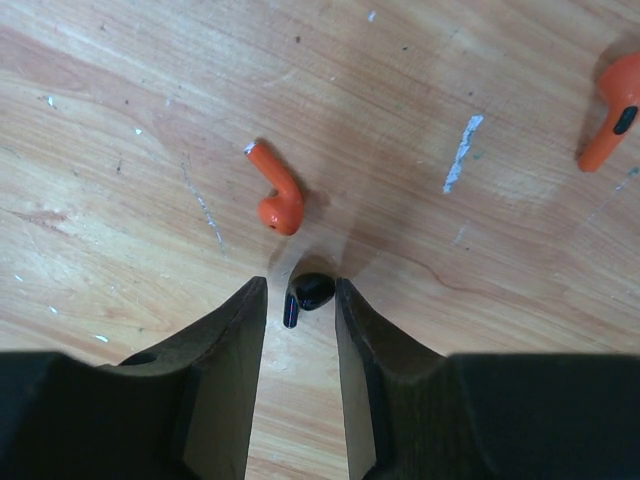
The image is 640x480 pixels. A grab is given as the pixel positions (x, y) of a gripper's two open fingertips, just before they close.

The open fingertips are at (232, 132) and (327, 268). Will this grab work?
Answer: No

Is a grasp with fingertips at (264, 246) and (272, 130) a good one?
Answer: No

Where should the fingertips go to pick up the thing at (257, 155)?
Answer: [[218, 145], [312, 237]]

